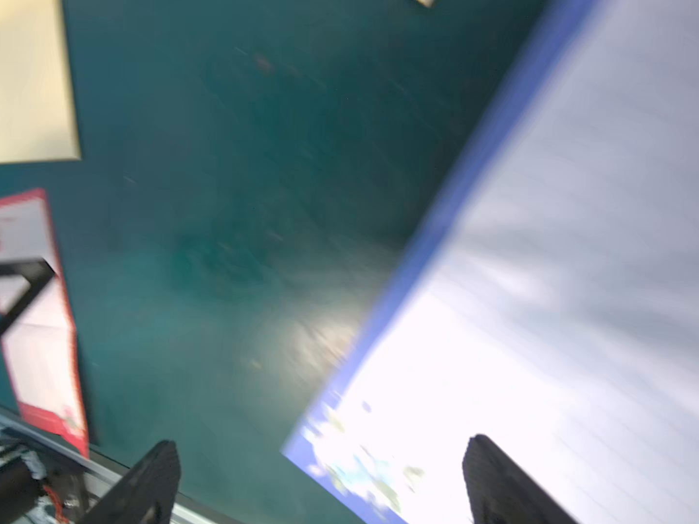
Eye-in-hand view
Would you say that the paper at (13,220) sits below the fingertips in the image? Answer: no
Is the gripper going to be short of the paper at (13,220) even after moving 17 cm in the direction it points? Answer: yes
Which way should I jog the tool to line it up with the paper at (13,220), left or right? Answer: left
